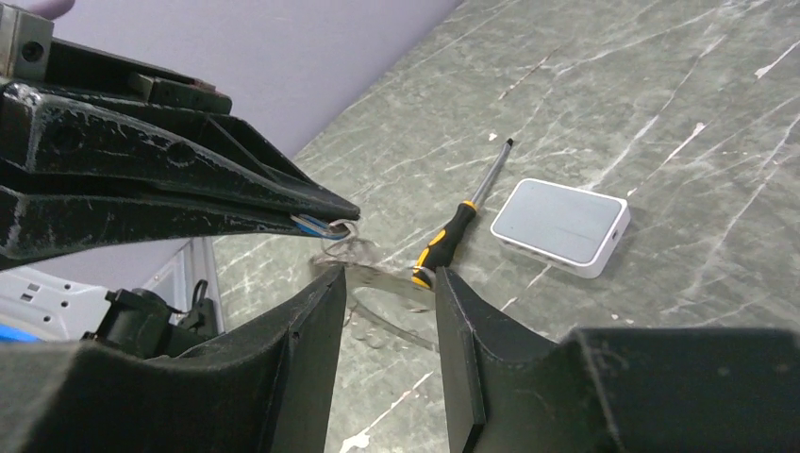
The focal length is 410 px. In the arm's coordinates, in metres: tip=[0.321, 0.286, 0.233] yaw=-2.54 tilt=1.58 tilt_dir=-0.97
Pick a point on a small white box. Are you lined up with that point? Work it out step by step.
Small white box: pixel (559, 224)
Where the gripper would land, going straight down: (553, 423)
Error right in the image ≈ 0.046 m
Error up in the image ≈ 0.149 m
Image right, in the arm's axes = (cos(yaw), sin(yaw)) = (cos(-2.54), sin(-2.54)) = (-0.824, -0.566)
Image up, in the arm's axes = (-sin(yaw), cos(yaw)) = (0.566, -0.824)
Move = error right × image right + error up × image up = 0.046 × (-0.824, -0.566) + 0.149 × (0.566, -0.824) = (0.046, -0.149) m
New position = tip + move = (0.321, 0.286) + (0.046, -0.149) = (0.367, 0.137) m
Length of the move = √(0.046² + (-0.149)²) = 0.156 m
Lined up (within 0.02 m)? 0.156 ≥ 0.02, so no
